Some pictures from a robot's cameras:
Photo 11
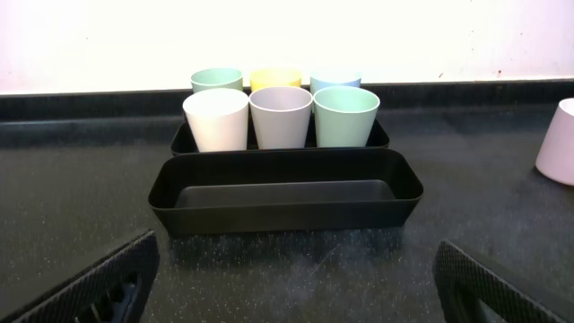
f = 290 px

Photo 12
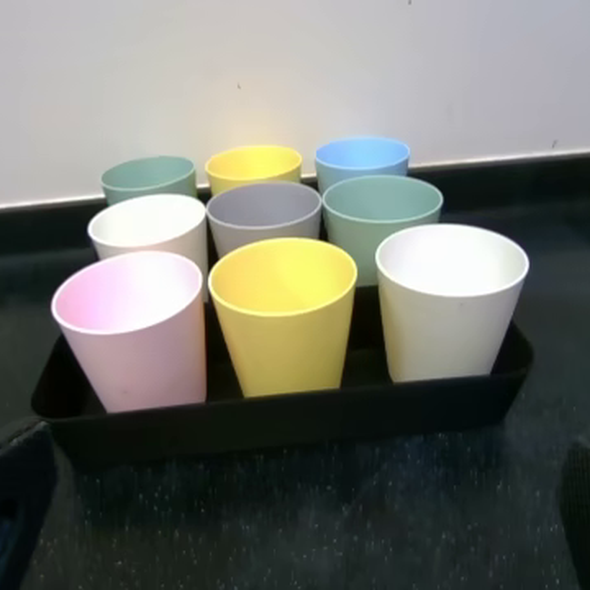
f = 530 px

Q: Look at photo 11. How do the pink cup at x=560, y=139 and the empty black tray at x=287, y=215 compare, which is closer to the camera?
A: the empty black tray
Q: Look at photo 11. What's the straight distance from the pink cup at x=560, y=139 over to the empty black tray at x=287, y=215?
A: 33.3 cm
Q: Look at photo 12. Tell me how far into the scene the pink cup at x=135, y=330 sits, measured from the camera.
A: 23.4 cm
